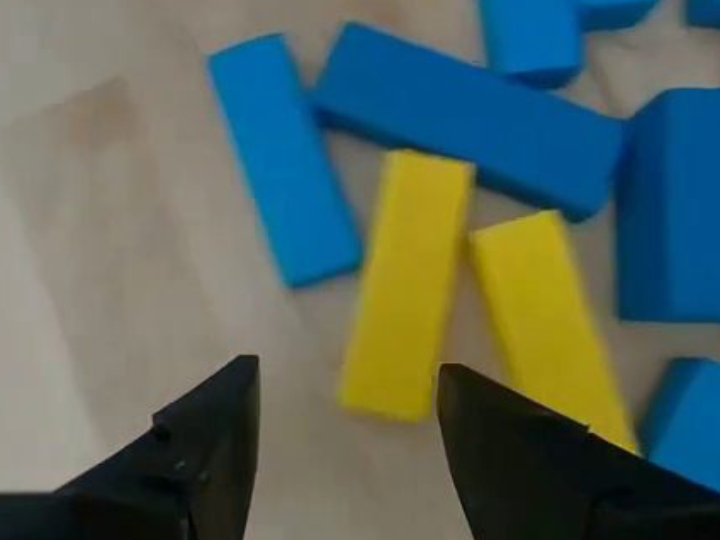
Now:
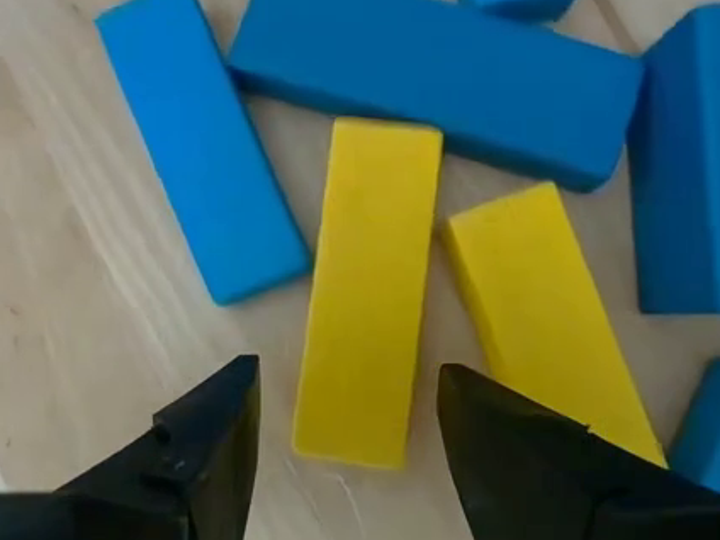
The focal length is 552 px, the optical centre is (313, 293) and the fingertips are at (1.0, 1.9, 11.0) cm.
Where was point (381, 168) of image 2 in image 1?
[425, 190]
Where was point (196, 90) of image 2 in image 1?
[286, 120]
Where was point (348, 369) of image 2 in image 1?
[391, 342]
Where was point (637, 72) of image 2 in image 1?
[621, 133]
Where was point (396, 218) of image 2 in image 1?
[430, 231]
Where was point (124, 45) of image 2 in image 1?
[229, 80]
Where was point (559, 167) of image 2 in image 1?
[559, 200]
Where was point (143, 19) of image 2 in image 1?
[246, 62]
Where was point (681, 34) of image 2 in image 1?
[656, 109]
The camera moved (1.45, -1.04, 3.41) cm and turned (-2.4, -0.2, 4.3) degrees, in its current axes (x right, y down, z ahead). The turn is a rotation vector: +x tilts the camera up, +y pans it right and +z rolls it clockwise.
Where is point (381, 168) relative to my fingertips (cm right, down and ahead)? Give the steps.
In image 1: (425, 190)
Lens distortion: small
With the camera's turn undone = (425, 190) rotated by (2.4, 0.2, -4.3) degrees = (419, 158)
Parallax in x = 419 - 381 = 38 px
Pixels from centre = 419 - 313 = 106 px
Depth = (focal length × move right - pixels from centre × move ahead) / parallax = (552 × 1.45 - 106 × 3.41) / 38 = (800.4 - 361.46) / 38 = 438.94 / 38 = 11.6 cm
Right of the camera = (x - centre x) × depth / focal length = (381 - 313) × 11.6 / 552 = 1.4 cm
Down from the camera = (y - centre y) × depth / focal length = (168 - 293) × 11.6 / 552 = -2.6 cm
Offset = (right, down, depth) - fingertips = (1.4, -2.6, 11.6) - (1.0, 1.9, 11.0) = (0.4, -4.5, 0.6) cm
Between the fingers? no
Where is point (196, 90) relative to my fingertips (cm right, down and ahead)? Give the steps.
In image 1: (286, 120)
Lens distortion: small
With the camera's turn undone = (286, 120) rotated by (2.4, 0.2, -4.3) degrees = (274, 97)
Parallax in x = 274 - 196 = 78 px
Pixels from centre = 274 - 313 = -39 px
Depth = (focal length × move right - pixels from centre × move ahead) / parallax = (552 × 1.45 - (-39) × 3.41) / 78 = (800.4 - (-132.99)) / 78 = 933.39 / 78 = 12.0 cm
Right of the camera = (x - centre x) × depth / focal length = (196 - 313) × 12.0 / 552 = -2.5 cm
Down from the camera = (y - centre y) × depth / focal length = (90 - 293) × 12.0 / 552 = -4.4 cm
Offset = (right, down, depth) - fingertips = (-2.5, -4.4, 12.0) - (1.0, 1.9, 11.0) = (-3.5, -6.3, 1.0) cm
Between the fingers? no
